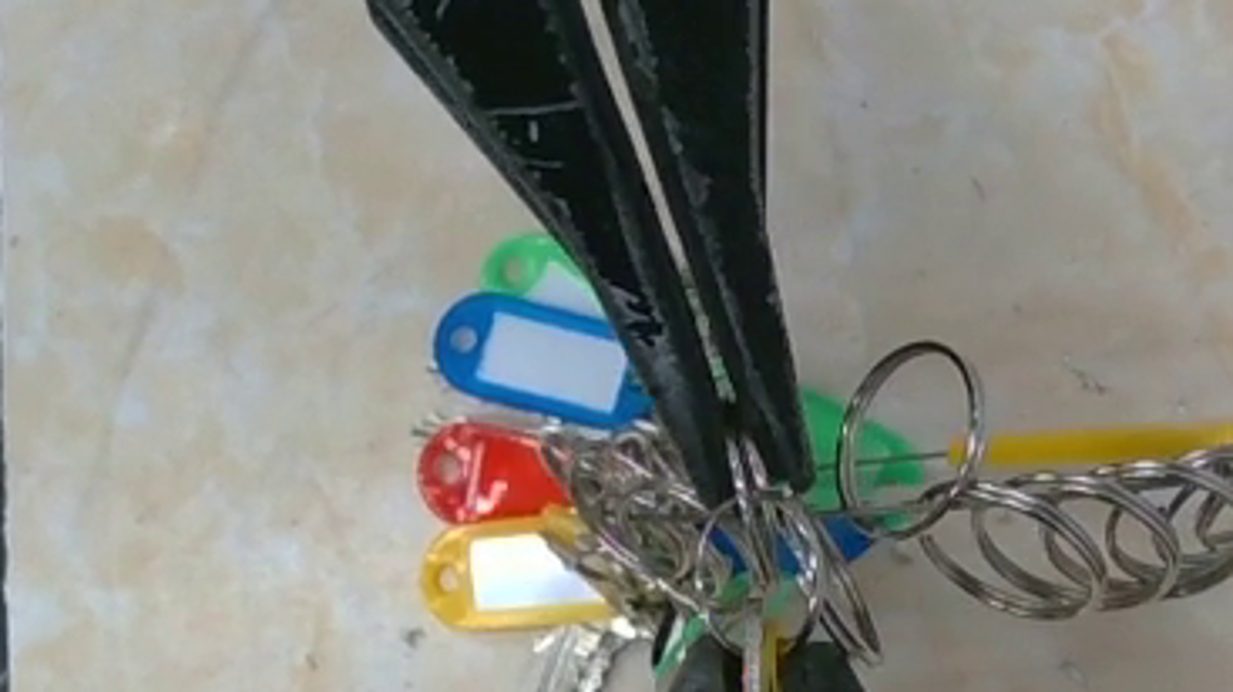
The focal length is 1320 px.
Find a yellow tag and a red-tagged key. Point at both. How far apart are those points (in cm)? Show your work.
Yellow tag: pixel (492, 576), depth ≈ 26.8 cm
Red-tagged key: pixel (485, 475), depth ≈ 26.8 cm
Offset across the image ≈ 2.1 cm
Depth offset = 26.8 − 26.8 = 0.0 cm
Total distance = √(offset across the image² + depth offset²) = √(2.1² + 0.0²) = 2.1 cm
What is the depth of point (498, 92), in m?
0.11
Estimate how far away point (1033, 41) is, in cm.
28.4
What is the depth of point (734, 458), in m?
0.15
